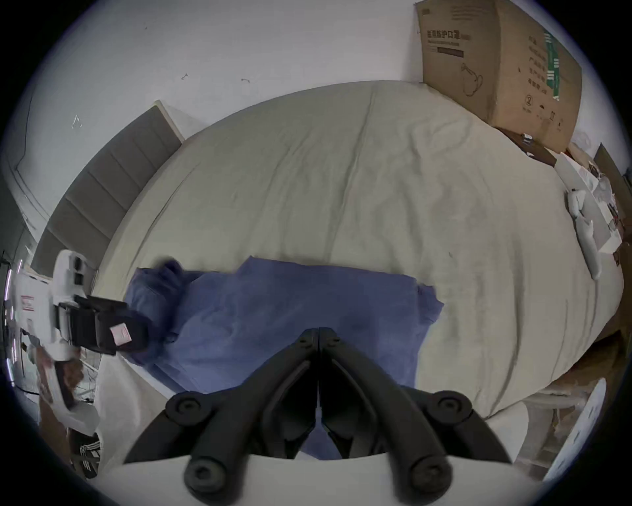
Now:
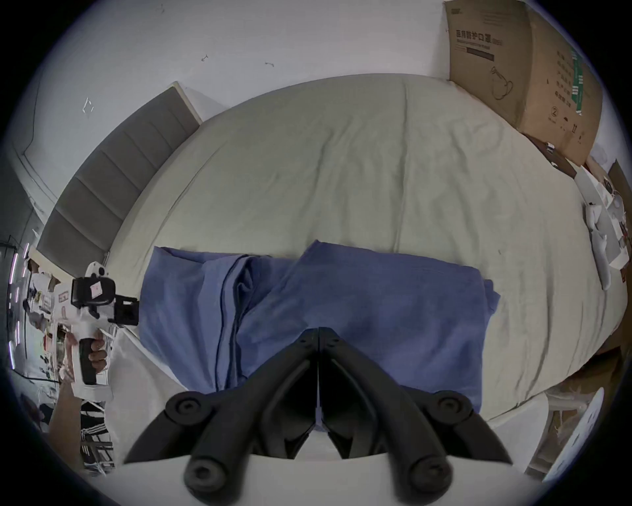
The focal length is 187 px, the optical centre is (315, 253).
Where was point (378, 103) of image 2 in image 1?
[340, 113]
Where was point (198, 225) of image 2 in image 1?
[170, 243]
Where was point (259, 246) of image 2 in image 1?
[212, 263]
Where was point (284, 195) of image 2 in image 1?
[238, 213]
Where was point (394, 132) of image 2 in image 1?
[349, 141]
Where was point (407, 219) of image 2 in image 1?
[343, 229]
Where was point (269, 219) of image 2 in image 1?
[223, 237]
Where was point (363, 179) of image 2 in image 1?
[307, 193]
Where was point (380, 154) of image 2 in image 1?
[328, 165]
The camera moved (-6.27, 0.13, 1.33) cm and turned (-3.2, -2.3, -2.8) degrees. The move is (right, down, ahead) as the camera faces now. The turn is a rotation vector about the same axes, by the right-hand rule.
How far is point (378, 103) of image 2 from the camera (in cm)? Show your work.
Match in image 1: (340, 113)
Lens distortion: too large to triangulate
Depth by eye ≈ 37.0 cm
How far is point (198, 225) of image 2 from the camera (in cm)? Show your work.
Match in image 1: (170, 243)
Lens distortion: too large to triangulate
Depth by eye ≈ 29.0 cm
